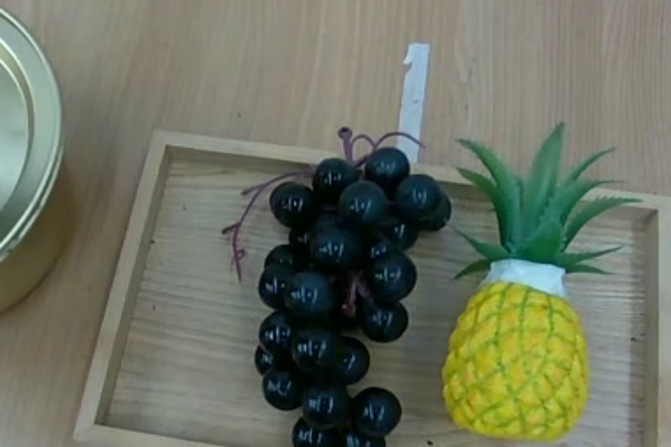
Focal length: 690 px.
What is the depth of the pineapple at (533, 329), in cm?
28.1
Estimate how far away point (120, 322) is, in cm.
32.3
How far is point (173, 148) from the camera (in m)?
0.35
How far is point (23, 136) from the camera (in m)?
0.30
